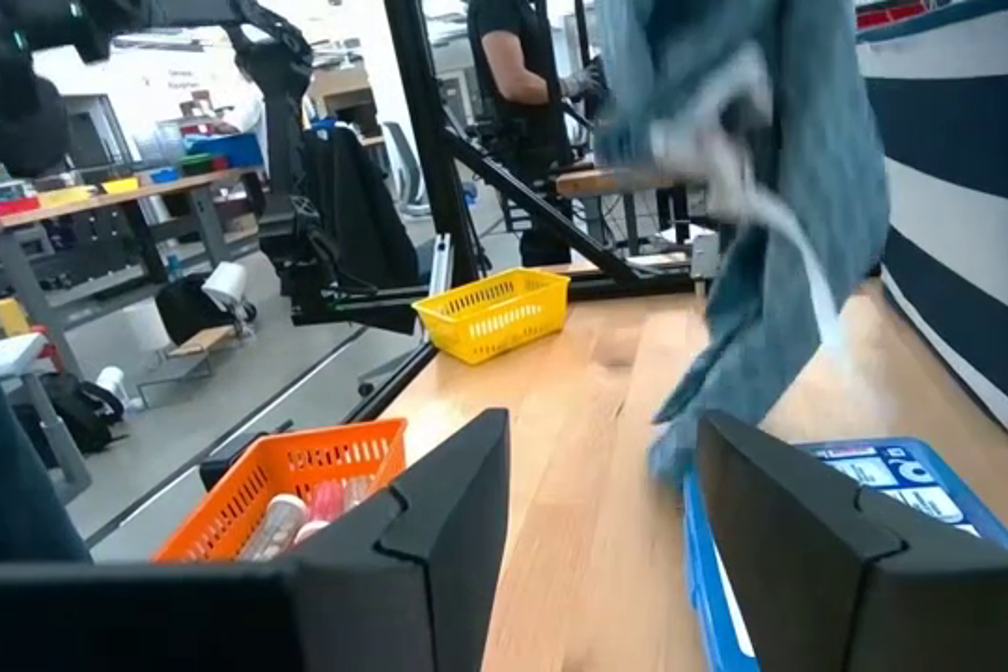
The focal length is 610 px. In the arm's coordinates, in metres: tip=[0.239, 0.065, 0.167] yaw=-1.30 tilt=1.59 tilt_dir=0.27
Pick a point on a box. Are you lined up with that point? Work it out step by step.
Box: pixel (923, 482)
Going straight down, the gripper lands: below the picture
Offset right in the picture ≈ 0.153 m
Offset up in the picture ≈ 0.166 m
Picture right, in the arm's axes = (cos(yaw), sin(yaw)) = (cos(-1.30), sin(-1.30)) = (0.267, -0.964)
Picture up, in the arm's axes = (-sin(yaw), cos(yaw)) = (0.964, 0.267)
Move = offset right × picture right + offset up × picture up = 0.153 × (0.267, -0.964) + 0.166 × (0.964, 0.267) = (0.201, -0.103) m
Goal = tip + move = (0.239, 0.065) + (0.201, -0.103) = (0.440, -0.038) m
Distance to move = √(0.201² + (-0.103)²) = 0.226 m
Lined up (within 0.02 m)? 0.226 ≥ 0.02, so no
